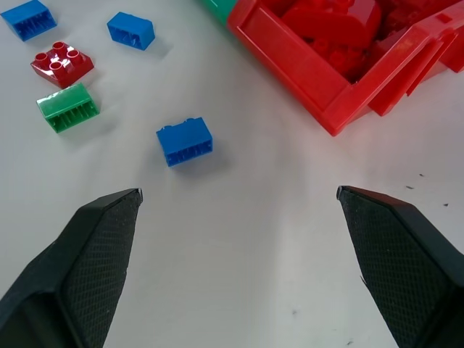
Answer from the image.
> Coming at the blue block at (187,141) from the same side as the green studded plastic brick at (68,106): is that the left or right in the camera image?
left
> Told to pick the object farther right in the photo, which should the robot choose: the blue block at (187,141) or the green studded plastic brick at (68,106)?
the blue block
